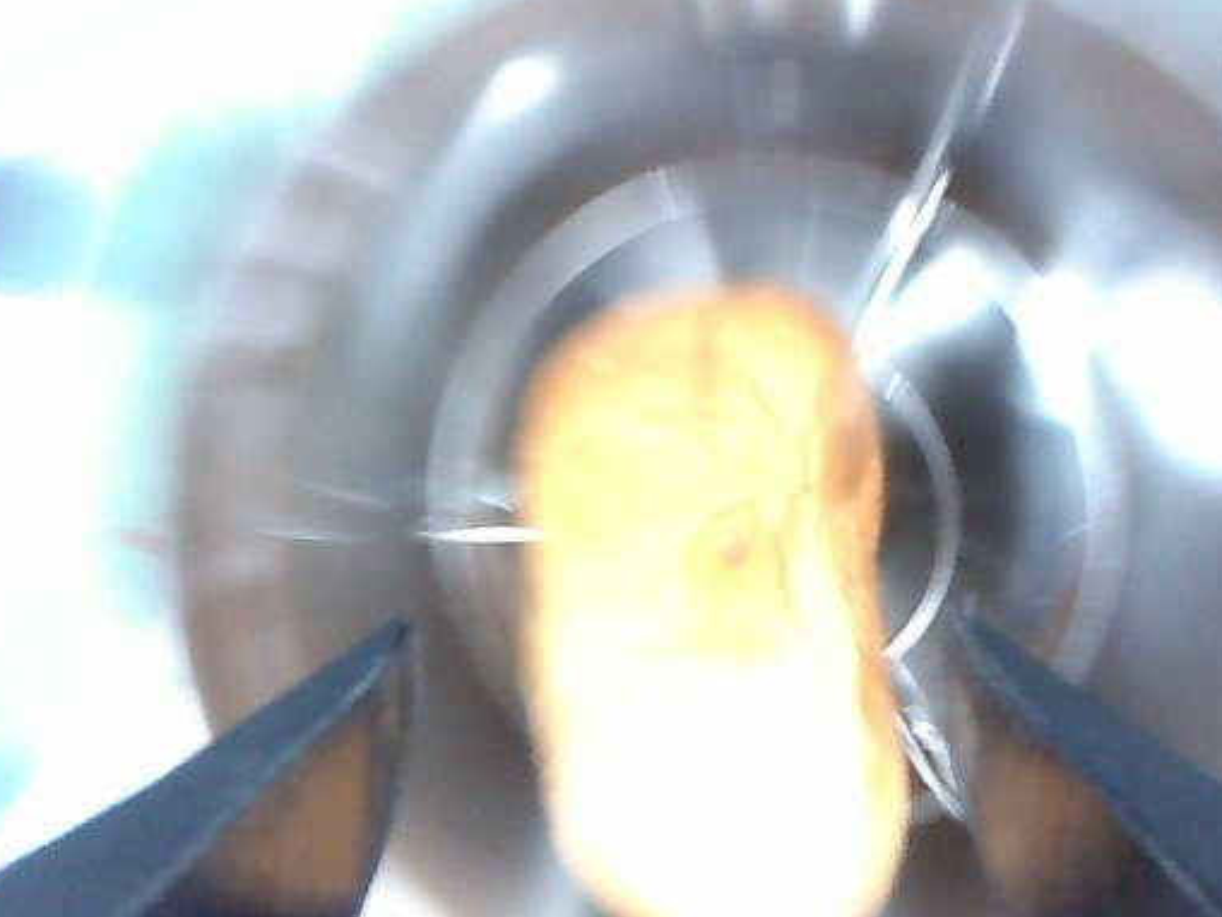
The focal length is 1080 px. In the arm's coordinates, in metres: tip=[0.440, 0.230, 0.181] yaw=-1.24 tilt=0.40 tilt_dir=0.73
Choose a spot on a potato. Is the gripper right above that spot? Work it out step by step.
Potato: at (713, 617)
Spot straight below the gripper: (698, 635)
Gap right in the image ≈ 0.002 m
Gap up in the image ≈ 0.003 m
Image right, in the arm's axes = (cos(yaw), sin(yaw)) = (cos(-1.24), sin(-1.24)) = (0.325, -0.946)
Image up, in the arm's axes = (-sin(yaw), cos(yaw)) = (0.946, 0.325)
Move = gap right · image right + gap up · image up = 0.002 · (0.325, -0.946) + 0.003 · (0.946, 0.325) = (0.003, -0.001) m
New position = tip + move = (0.440, 0.230) + (0.003, -0.001) = (0.443, 0.229) m
Distance to move = √(0.003² + (-0.001)²) = 0.003 m
Lined up (within 0.02 m)? 0.003 < 0.02, so yes
